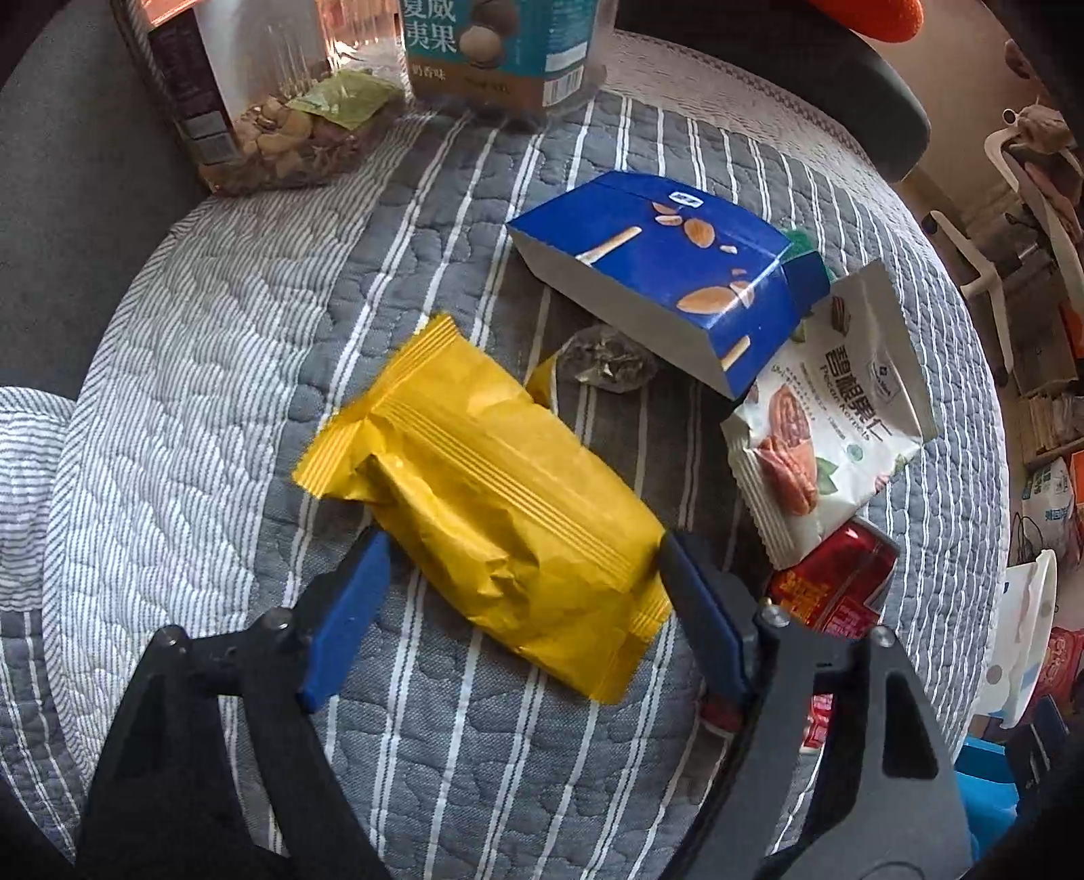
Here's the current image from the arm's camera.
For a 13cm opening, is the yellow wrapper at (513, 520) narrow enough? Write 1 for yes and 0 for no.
1

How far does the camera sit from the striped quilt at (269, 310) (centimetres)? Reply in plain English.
The striped quilt at (269, 310) has a depth from the camera of 13.9cm.

